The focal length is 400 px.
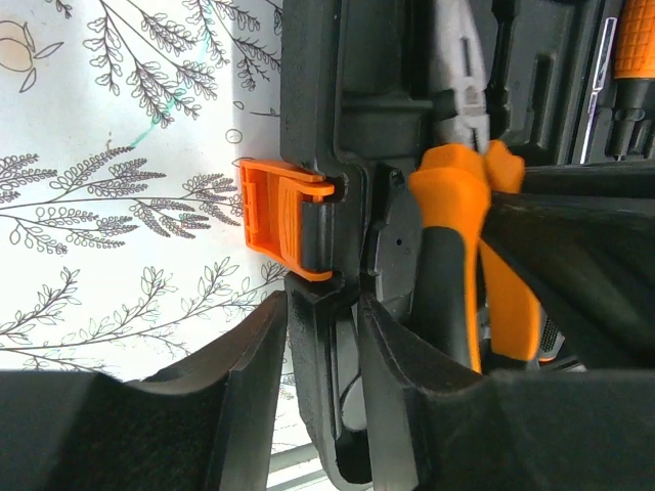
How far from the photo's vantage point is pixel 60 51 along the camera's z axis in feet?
0.40

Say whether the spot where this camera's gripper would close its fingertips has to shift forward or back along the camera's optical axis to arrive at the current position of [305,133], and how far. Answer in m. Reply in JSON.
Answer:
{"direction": "back", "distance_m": 0.028}

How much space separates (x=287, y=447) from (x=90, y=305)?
0.423ft

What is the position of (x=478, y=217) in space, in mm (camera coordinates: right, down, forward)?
(42, -10, 114)

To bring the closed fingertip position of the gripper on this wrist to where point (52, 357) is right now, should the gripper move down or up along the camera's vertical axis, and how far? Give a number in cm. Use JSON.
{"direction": "down", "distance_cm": 2.1}

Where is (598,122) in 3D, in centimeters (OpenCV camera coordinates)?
(14.2, -6.8, 20.8)

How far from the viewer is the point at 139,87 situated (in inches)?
5.28

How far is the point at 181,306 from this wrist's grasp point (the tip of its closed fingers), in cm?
6.0

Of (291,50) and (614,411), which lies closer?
(614,411)

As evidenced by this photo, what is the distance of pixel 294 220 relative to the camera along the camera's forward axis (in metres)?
0.14

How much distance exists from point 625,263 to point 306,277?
92 mm

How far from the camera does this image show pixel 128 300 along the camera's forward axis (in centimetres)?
15.4

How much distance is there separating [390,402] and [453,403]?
0.095 ft

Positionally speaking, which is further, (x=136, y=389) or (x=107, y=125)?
(x=107, y=125)

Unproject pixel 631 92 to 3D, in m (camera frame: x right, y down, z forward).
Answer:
(0.166, -0.087, 0.216)

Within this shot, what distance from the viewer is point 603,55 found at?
18.8 centimetres

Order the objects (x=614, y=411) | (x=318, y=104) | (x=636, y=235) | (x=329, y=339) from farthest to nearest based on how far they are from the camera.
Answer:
(x=329, y=339), (x=318, y=104), (x=636, y=235), (x=614, y=411)

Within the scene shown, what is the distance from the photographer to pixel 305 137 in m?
0.12

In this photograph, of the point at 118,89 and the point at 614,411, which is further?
the point at 118,89

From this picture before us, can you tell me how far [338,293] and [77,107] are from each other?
10.5 centimetres

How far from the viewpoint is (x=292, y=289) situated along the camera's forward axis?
149 millimetres

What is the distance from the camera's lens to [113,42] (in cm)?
12.7

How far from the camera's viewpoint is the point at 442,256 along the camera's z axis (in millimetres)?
114

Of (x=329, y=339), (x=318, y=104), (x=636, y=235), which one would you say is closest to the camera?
(x=636, y=235)

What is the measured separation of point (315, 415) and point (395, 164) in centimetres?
10.3

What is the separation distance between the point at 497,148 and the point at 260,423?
0.10 m

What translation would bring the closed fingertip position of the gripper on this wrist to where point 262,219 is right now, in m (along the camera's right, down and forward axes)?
(-0.023, -0.031, 0.007)
